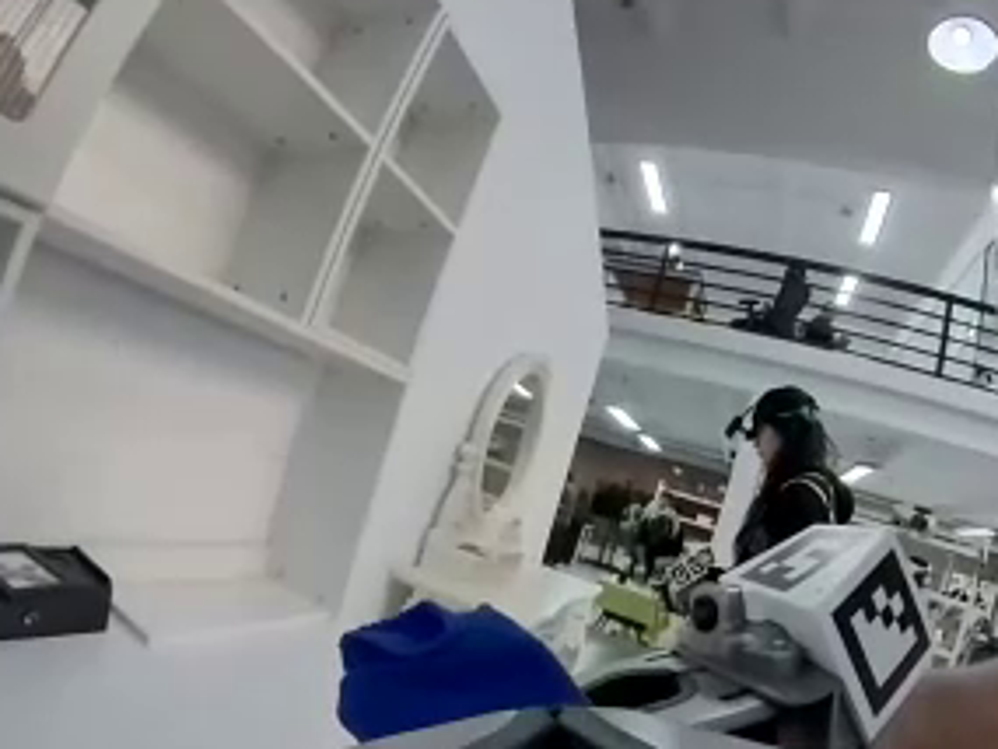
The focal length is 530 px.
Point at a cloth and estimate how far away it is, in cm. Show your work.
Location: (432, 666)
Endpoints: (342, 681), (542, 645)
Span in pixels = sqrt((542 - 342)**2 + (681 - 645)**2) = 203 px
True span ~ 6.9 cm
Depth = focal length * true span / span in pixels = 530 * 6.9 / 203 = 18.0 cm
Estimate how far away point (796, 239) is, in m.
5.152
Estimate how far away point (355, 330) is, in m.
1.061
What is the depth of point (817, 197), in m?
4.978
